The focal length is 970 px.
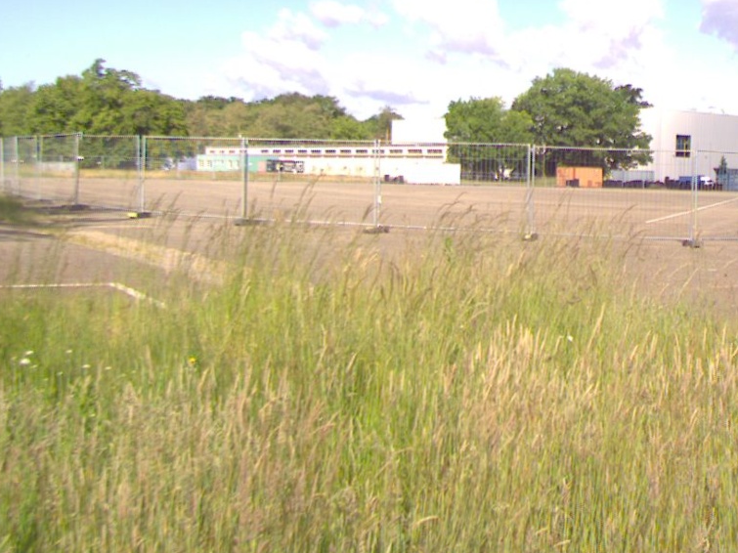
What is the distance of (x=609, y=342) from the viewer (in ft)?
20.4

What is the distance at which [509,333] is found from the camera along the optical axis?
5929 millimetres

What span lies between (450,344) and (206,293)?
2.07m

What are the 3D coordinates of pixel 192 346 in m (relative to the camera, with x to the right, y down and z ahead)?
(-0.87, 0.34, 5.34)

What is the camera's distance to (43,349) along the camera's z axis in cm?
569

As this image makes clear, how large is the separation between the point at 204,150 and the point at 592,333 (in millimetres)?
19684

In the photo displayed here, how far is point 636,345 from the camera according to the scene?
6557 millimetres

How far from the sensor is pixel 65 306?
7.33 m

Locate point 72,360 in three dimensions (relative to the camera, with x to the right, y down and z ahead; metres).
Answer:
(-1.43, 0.39, 5.32)

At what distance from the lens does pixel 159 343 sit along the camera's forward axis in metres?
4.86

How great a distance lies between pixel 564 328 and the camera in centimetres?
547

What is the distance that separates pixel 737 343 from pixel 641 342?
2.34 feet

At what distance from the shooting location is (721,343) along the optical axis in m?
6.06

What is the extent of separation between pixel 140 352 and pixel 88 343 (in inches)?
19.1

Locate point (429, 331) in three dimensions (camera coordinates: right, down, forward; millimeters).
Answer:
(342, 287, 5293)

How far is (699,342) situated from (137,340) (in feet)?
11.1

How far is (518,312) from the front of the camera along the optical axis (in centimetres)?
602
